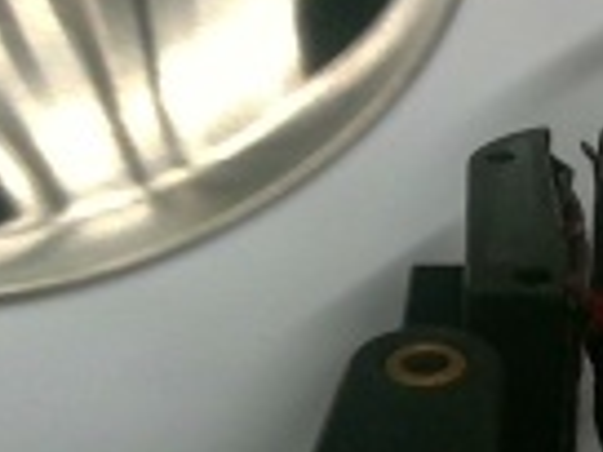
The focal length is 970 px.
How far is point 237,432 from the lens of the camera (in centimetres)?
12.0

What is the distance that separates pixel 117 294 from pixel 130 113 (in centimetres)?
2.7

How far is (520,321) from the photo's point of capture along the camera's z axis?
7.6cm

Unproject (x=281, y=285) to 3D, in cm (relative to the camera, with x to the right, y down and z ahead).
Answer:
(-0.2, 0.8, 12.9)

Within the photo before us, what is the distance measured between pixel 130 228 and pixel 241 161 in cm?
1.7

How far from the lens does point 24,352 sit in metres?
0.130

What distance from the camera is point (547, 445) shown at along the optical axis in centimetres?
7.7

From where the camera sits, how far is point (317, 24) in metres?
0.147

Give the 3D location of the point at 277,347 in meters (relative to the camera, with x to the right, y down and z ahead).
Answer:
(-0.002, 0.015, 0.125)

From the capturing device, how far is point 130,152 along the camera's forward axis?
0.139 meters

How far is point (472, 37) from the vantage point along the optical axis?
0.479 feet

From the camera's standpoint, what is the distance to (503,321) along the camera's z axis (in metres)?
0.077

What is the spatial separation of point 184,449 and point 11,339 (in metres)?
0.028

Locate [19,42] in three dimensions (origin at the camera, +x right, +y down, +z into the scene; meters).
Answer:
(-0.040, -0.027, 0.150)

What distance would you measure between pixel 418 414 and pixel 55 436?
69 millimetres

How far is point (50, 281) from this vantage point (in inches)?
5.25
